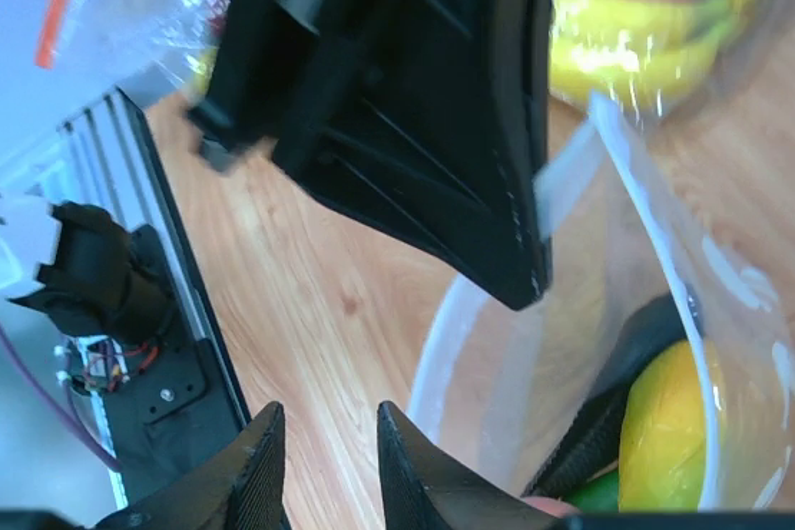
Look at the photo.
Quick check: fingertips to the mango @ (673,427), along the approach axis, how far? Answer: Approximately 4.0 cm.
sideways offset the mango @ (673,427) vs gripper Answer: I'd say 14.2 cm right.
